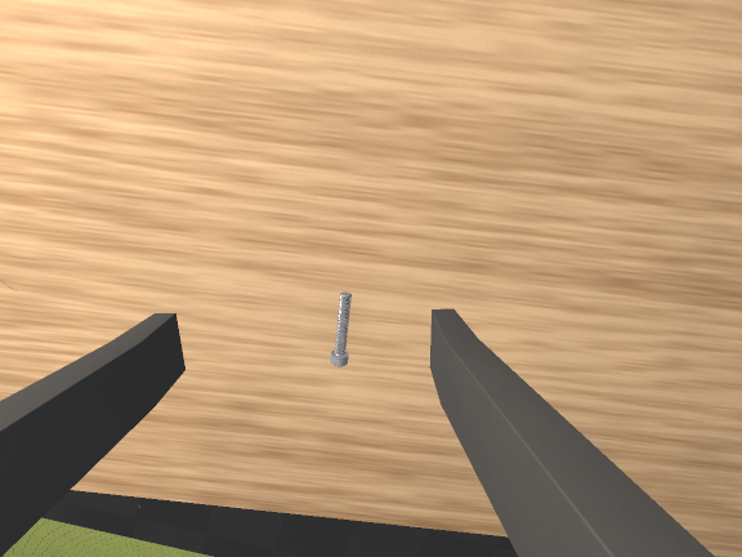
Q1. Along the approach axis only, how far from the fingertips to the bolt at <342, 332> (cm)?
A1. 4.3 cm

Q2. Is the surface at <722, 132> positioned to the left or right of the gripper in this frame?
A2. Right

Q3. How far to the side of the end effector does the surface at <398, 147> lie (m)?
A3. Right 0.031 m

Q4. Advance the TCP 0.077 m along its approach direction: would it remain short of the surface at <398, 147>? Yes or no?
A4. No

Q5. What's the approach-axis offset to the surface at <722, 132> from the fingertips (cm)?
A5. 4.7 cm

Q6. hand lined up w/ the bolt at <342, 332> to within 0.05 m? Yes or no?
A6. Yes

